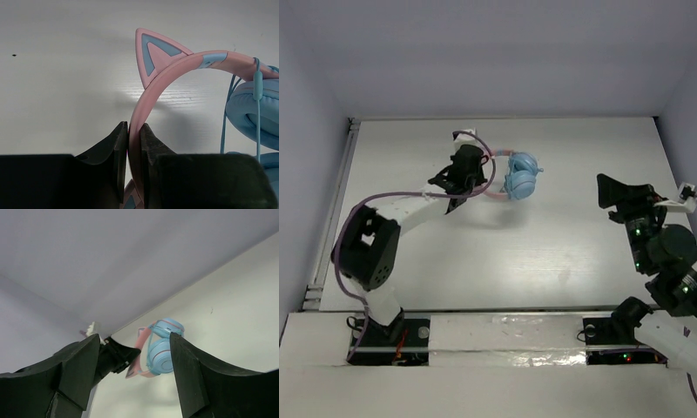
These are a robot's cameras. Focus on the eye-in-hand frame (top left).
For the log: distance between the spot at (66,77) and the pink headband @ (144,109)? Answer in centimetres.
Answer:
16.9 centimetres
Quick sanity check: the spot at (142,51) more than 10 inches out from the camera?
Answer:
no
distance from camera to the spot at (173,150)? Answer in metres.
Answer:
0.262 metres
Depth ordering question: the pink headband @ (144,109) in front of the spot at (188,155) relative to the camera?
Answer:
no
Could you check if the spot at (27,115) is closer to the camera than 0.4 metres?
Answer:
yes
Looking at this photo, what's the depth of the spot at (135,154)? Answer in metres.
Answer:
0.128 metres
